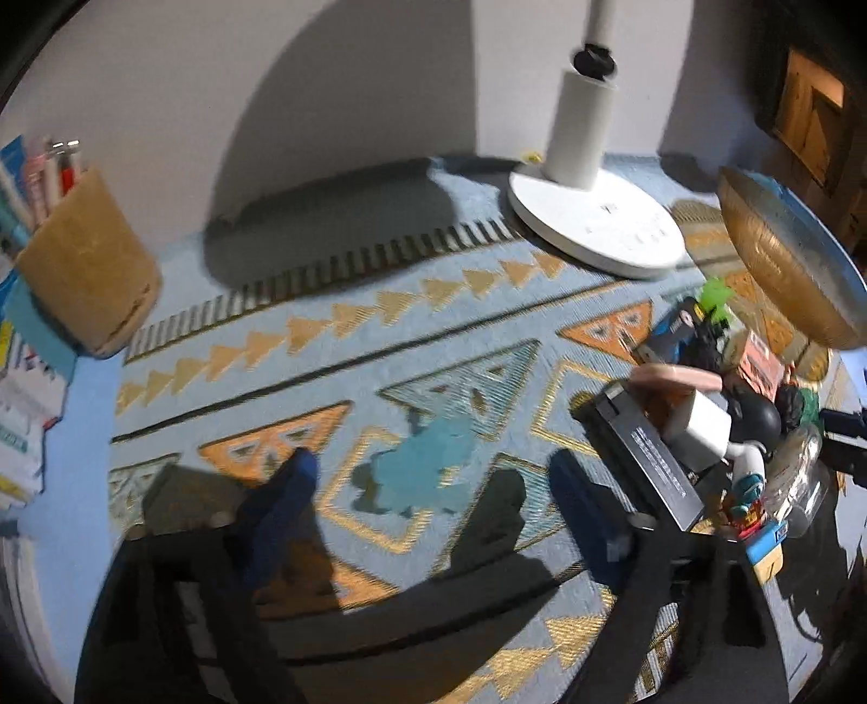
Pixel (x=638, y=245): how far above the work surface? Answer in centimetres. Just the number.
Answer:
1.6
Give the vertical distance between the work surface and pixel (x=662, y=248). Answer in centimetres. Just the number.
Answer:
1.6
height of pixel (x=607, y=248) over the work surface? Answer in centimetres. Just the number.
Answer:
1.6
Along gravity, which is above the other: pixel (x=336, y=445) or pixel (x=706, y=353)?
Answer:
pixel (x=706, y=353)
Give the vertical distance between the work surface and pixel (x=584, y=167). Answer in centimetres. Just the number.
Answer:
3.8
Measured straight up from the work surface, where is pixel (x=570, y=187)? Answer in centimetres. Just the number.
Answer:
1.7
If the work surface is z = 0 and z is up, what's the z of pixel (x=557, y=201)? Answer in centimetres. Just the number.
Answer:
1.7
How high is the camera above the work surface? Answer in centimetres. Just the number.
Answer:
13.7
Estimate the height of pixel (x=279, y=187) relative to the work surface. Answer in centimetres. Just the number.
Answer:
2.0
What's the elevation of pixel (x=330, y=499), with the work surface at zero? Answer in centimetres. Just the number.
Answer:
0.0
